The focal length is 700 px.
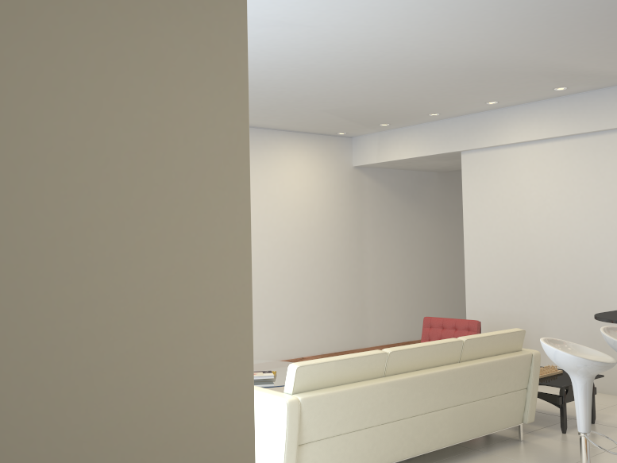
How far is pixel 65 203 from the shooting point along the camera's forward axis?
1781mm

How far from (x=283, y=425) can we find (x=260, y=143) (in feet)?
18.6

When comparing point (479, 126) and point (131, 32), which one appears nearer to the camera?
point (131, 32)

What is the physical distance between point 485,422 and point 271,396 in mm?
2013

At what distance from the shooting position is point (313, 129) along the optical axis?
950 cm

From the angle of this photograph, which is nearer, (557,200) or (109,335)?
(109,335)

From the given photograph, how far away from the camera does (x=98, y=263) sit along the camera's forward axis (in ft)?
6.01

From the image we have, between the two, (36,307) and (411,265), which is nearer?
(36,307)

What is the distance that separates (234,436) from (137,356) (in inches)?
15.9

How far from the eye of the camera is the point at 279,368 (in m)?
7.09

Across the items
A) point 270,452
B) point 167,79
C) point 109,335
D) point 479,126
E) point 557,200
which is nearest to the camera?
point 109,335

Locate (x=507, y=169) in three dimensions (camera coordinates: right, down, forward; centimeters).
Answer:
(236, -74, 834)

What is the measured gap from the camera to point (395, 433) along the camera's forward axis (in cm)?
475

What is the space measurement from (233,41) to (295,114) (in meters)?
6.36

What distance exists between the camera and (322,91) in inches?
282

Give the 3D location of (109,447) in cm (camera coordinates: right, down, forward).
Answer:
(-52, 56, 184)

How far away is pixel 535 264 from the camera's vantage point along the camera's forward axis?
8052 millimetres

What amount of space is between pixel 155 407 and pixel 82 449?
22 centimetres

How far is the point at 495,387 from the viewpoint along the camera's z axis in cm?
539

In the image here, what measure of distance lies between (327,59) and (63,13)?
427cm

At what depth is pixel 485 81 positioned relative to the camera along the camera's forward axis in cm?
686

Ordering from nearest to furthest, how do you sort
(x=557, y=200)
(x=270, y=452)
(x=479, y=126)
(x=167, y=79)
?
(x=167, y=79), (x=270, y=452), (x=557, y=200), (x=479, y=126)

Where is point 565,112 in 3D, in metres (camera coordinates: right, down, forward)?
(2.80, -1.30, 7.63)
